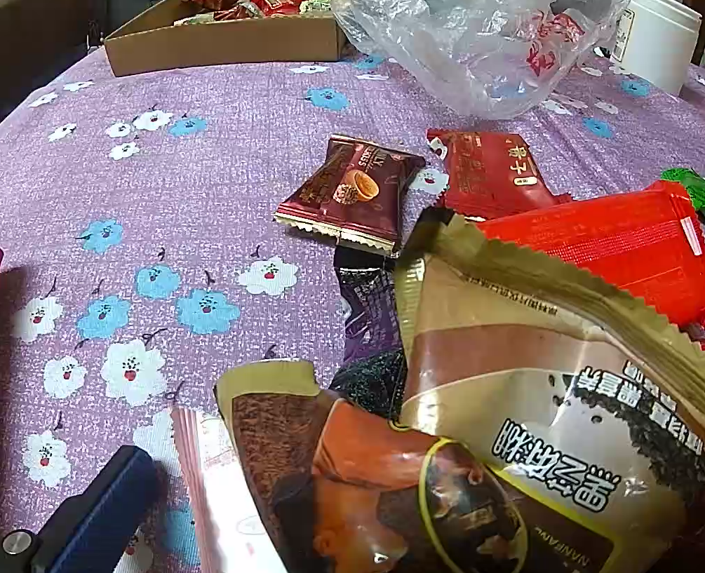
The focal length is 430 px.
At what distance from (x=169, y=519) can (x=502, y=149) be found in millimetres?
187

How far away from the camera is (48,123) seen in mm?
240

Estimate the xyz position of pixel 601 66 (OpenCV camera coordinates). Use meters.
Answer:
(0.243, -0.221, 0.334)

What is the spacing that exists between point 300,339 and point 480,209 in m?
0.082

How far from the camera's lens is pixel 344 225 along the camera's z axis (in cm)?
15.8

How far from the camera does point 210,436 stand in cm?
10.0

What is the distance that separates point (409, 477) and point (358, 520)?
0.034 ft

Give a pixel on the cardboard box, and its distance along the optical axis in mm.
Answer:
[224, 45], 284 mm

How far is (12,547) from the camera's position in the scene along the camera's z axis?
0.053 metres

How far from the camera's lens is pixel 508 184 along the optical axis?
167 mm

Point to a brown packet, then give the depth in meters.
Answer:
(555, 465), 0.060 meters

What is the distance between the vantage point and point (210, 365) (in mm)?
128

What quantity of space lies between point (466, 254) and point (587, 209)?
3.18 inches

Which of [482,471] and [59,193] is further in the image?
[59,193]

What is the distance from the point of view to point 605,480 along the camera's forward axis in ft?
0.185

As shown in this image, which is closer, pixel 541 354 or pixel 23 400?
pixel 541 354

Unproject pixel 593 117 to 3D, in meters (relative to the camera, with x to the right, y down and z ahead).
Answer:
(0.166, -0.120, 0.250)

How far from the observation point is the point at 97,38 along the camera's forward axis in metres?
1.130

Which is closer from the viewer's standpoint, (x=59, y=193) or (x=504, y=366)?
(x=504, y=366)
